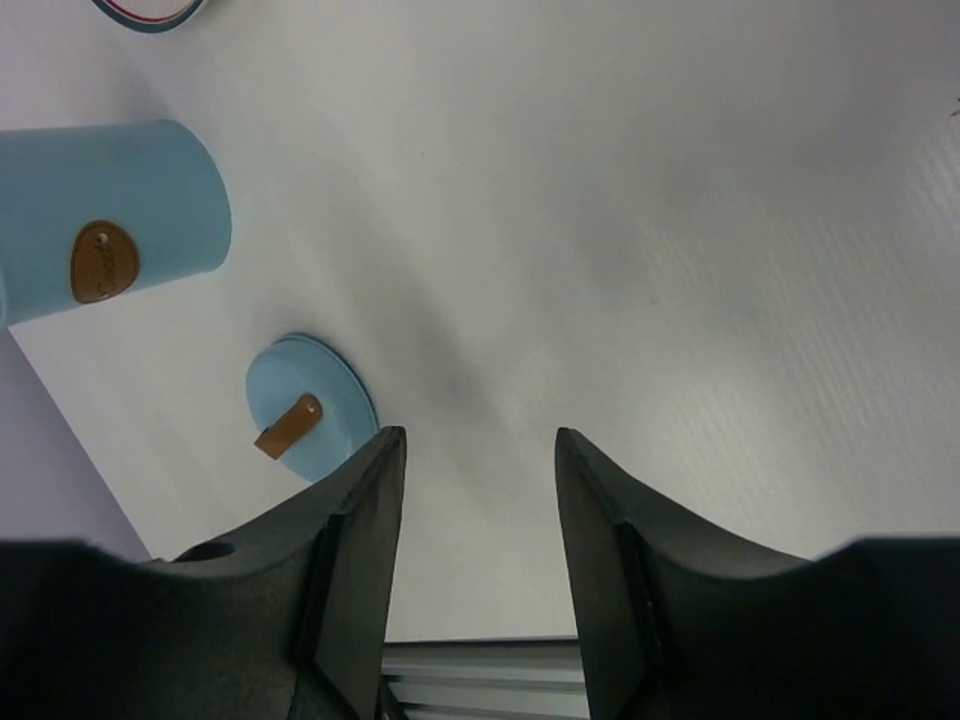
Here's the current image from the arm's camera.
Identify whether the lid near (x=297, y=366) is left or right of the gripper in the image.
left

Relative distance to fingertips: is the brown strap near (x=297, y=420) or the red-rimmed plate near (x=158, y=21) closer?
brown strap

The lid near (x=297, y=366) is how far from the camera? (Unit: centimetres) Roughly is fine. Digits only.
38

